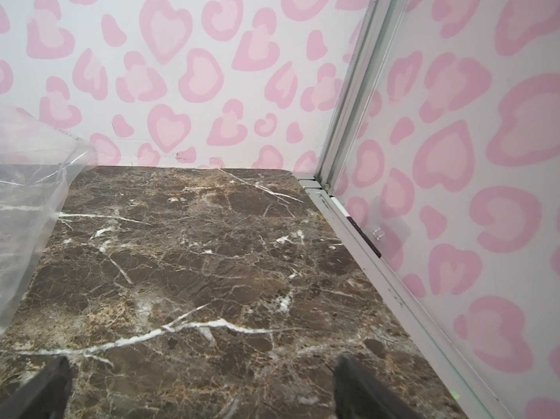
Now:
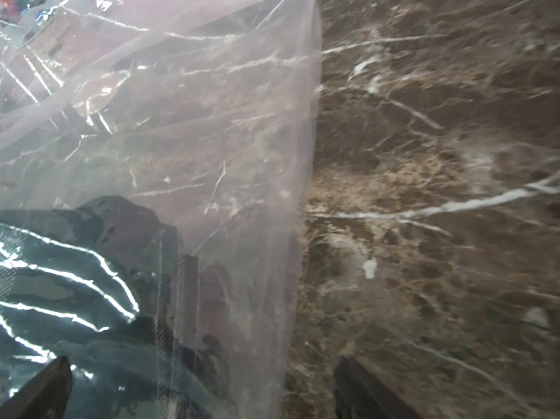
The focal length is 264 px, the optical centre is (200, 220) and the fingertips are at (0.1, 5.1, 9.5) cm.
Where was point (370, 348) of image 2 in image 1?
out of view
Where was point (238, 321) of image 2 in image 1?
out of view
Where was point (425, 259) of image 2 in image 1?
[91, 389]
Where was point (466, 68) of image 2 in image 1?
[154, 246]
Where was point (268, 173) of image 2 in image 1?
out of view
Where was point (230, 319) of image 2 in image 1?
out of view
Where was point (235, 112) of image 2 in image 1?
out of view
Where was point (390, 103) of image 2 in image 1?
[109, 261]
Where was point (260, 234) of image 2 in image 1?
out of view
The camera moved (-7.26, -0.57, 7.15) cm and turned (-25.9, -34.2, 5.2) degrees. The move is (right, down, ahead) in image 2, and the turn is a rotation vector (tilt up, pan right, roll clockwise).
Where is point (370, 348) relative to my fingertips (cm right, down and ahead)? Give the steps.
Match in image 1: out of view, so can't triangulate
Depth ≈ 14.6 cm
Right of the camera ≈ 9.4 cm
Down from the camera ≈ 6.6 cm
Offset = (right, down, depth) − fingertips = (9.4, 6.6, 14.6) − (0.1, 5.1, 9.5) = (9.3, 1.5, 5.1) cm
Between the fingers? no
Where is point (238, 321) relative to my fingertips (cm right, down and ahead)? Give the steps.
Match in image 1: out of view, so can't triangulate
Depth ≈ 18.3 cm
Right of the camera ≈ 2.7 cm
Down from the camera ≈ 6.5 cm
Offset = (right, down, depth) − fingertips = (2.7, 6.5, 18.3) − (0.1, 5.1, 9.5) = (2.6, 1.4, 8.8) cm
Between the fingers? no
